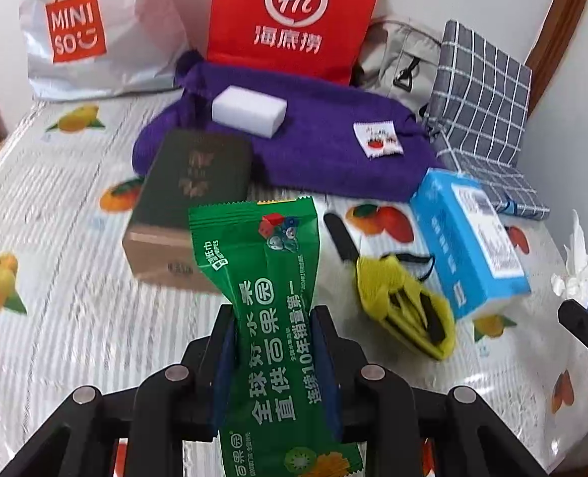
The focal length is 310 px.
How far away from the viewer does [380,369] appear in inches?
3.11

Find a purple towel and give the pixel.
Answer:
(319, 153)

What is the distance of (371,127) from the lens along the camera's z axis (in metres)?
0.411

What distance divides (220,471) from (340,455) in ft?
0.367

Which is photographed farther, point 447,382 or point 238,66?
point 238,66

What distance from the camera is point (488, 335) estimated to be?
26.9 cm

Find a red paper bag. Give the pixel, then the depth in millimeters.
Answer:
(299,2), 330 millimeters

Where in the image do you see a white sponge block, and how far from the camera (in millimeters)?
(249,109), 333 millimeters

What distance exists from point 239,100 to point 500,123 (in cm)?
46.7

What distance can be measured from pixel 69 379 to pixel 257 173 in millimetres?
241

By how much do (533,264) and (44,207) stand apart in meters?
0.625

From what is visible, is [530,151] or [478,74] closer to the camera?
[478,74]

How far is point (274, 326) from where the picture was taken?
113mm

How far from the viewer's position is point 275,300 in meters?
0.117

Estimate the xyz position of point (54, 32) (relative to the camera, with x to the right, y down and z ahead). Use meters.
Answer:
(-0.288, -0.256, 0.229)

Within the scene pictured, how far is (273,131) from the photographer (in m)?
0.349

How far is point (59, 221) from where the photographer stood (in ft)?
0.743

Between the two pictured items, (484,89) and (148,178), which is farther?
(484,89)

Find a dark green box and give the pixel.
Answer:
(183, 206)

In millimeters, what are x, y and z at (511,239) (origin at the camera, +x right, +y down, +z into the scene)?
(325, 2, 379)

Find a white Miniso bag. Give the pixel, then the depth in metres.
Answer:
[87,12], 0.219 metres

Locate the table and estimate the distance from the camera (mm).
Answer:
[42,339], 166 mm

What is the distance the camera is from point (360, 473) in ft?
0.566
